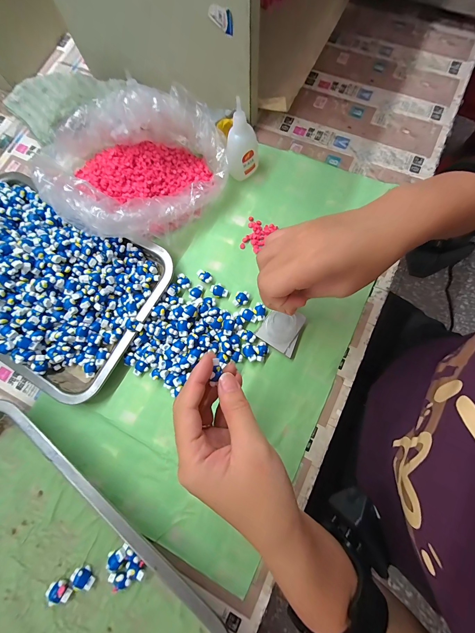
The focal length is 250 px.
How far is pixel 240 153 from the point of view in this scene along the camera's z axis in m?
0.326

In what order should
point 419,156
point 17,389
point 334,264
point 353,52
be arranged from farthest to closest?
point 353,52
point 419,156
point 17,389
point 334,264

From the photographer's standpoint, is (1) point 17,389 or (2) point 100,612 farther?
(1) point 17,389

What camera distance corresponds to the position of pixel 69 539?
0.881 ft

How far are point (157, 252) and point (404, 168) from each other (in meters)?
0.350

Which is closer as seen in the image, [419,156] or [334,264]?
[334,264]

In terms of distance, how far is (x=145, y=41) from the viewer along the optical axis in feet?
1.075

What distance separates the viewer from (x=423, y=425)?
191 mm

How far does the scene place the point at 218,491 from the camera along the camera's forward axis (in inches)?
6.49

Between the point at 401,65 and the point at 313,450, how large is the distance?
0.561 meters

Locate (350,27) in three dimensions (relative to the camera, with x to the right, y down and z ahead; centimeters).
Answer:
(18.3, -46.8, 41.1)

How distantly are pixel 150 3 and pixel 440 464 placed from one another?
0.518 m

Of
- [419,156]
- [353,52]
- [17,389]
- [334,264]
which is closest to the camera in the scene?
[334,264]

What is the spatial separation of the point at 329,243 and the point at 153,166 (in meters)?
0.284

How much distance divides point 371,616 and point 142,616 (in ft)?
0.707

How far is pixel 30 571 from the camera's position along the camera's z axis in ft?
0.854

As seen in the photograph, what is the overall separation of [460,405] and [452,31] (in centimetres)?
56.6

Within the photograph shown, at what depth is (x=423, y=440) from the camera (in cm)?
17.8

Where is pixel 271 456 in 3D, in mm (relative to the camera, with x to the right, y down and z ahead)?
(23, 96, 174)

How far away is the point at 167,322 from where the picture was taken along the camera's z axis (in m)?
0.305

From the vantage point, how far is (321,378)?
289mm

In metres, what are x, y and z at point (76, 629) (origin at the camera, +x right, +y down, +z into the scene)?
(-0.157, 0.305, 0.248)
